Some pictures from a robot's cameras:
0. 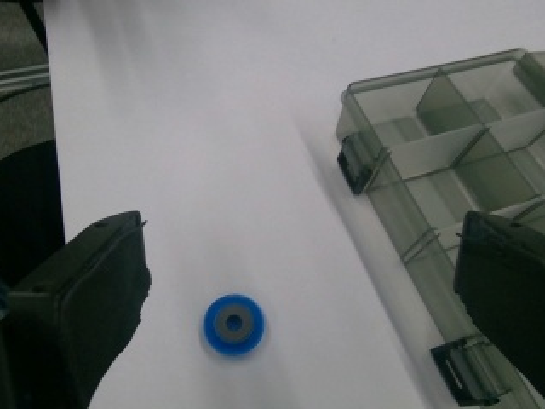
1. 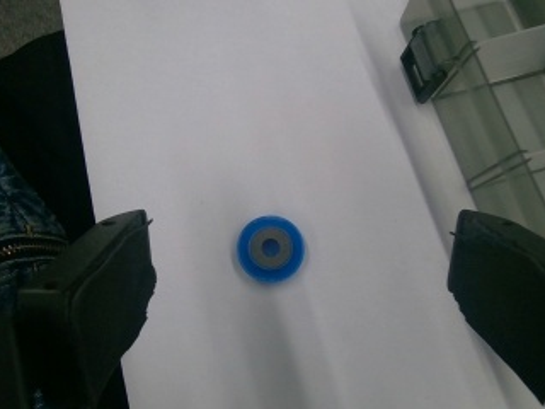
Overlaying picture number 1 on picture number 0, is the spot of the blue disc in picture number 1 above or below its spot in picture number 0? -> Above.
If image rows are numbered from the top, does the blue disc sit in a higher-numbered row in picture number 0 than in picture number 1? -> Yes.
